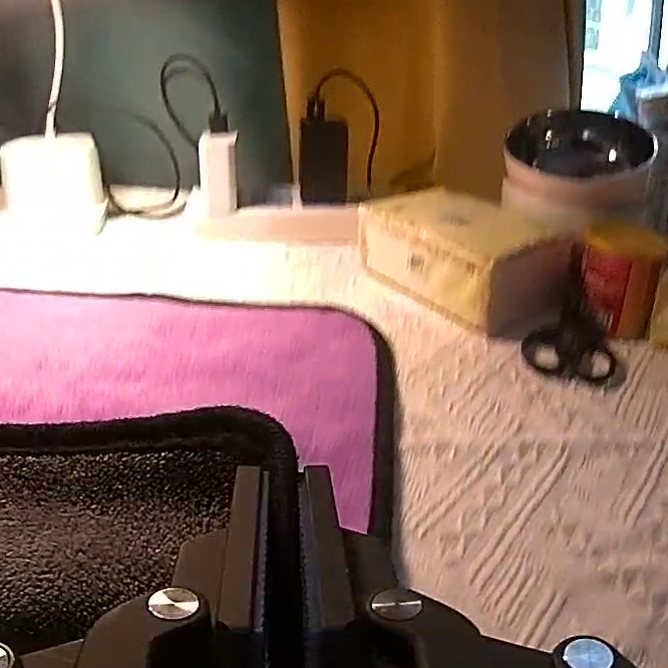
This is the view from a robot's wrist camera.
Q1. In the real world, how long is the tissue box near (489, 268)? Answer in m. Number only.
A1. 0.142

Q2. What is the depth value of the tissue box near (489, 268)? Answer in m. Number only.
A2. 0.339

